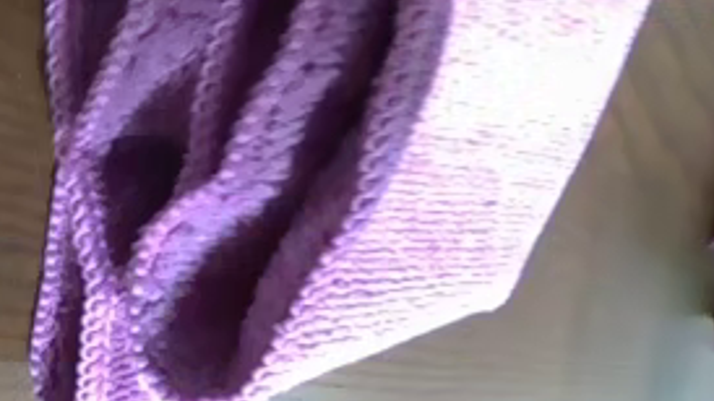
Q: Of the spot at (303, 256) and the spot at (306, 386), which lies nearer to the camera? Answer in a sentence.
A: Looking at the spot at (303, 256) and the spot at (306, 386), what sits nearer the lens is the spot at (303, 256).
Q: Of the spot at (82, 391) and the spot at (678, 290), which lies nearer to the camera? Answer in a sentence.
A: Looking at the spot at (82, 391) and the spot at (678, 290), what sits nearer the lens is the spot at (82, 391).
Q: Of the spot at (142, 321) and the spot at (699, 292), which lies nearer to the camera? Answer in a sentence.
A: Looking at the spot at (142, 321) and the spot at (699, 292), what sits nearer the lens is the spot at (142, 321).
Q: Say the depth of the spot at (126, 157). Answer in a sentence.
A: In this image, the depth of the spot at (126, 157) is roughly 124mm.
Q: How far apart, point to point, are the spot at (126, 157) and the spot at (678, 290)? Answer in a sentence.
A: The actual distance between the spot at (126, 157) and the spot at (678, 290) is close to 445mm.
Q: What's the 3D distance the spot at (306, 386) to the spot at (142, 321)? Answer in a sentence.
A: The actual distance between the spot at (306, 386) and the spot at (142, 321) is close to 115mm.
